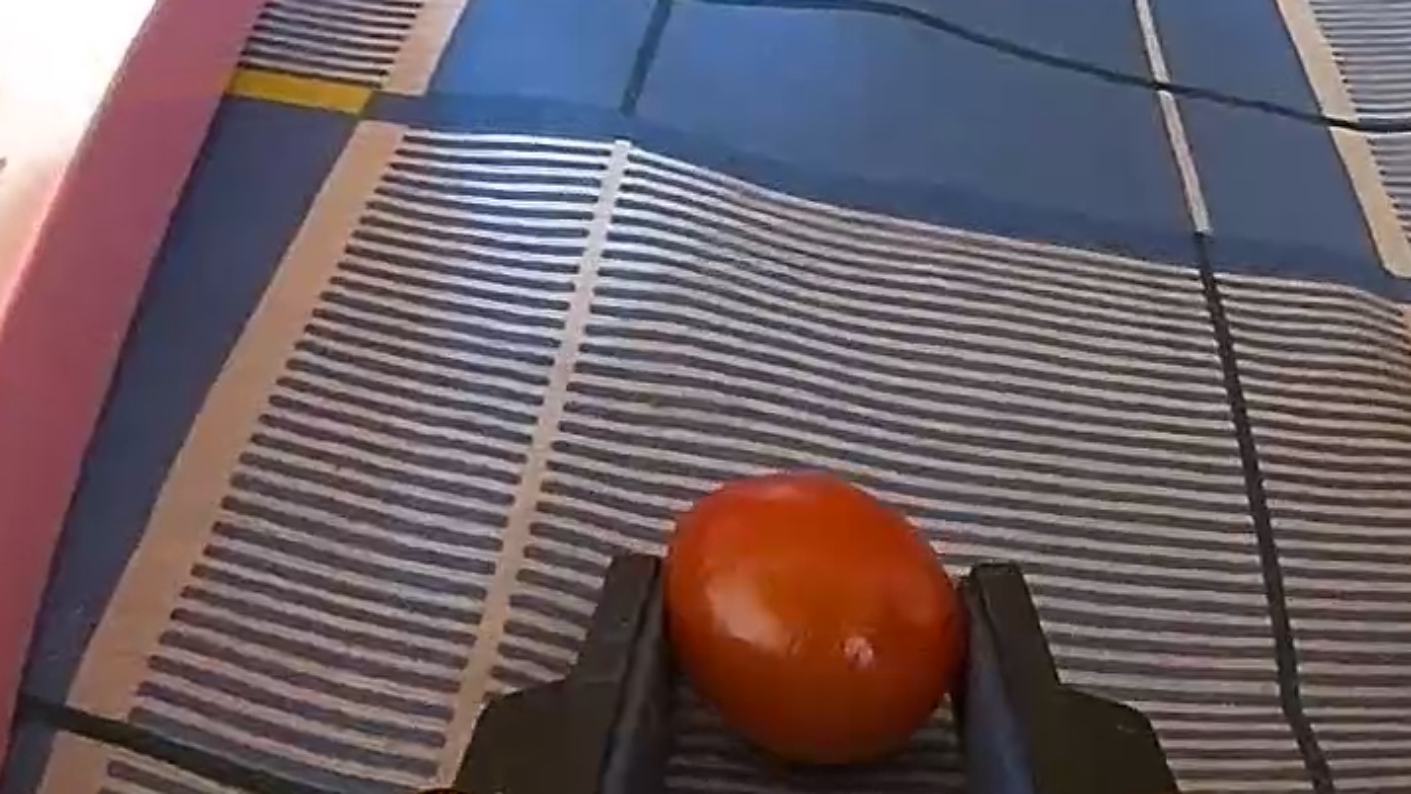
Quick one: the red tomato located at (816, 621) wider than 6 centimeters?
Answer: No.
To place the blue checked cloth located at (920, 6) at the pink tray located at (32, 322), would a person move it down or up in the picture?
Answer: Down.
Which direction, right or left, gets the red tomato located at (816, 621) over to the pink tray located at (32, 322)?
Answer: Left.
The pink tray located at (32, 322) is staying where it is; to get the blue checked cloth located at (920, 6) there, must it go farther from the camera or closer to it?
Answer: Closer.
